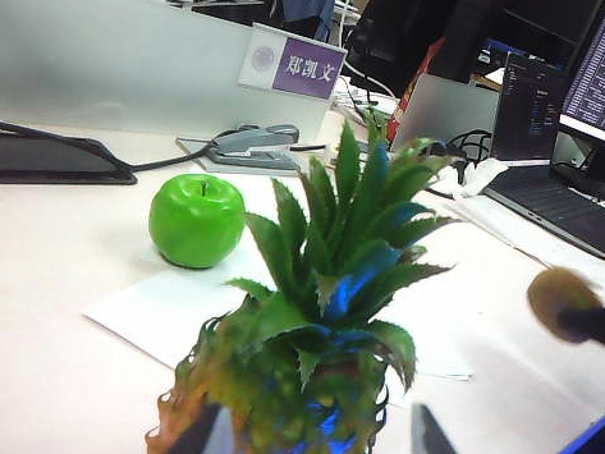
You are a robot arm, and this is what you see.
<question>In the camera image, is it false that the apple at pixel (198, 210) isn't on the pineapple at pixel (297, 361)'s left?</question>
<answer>yes</answer>
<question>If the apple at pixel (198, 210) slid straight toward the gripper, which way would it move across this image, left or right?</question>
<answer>right</answer>
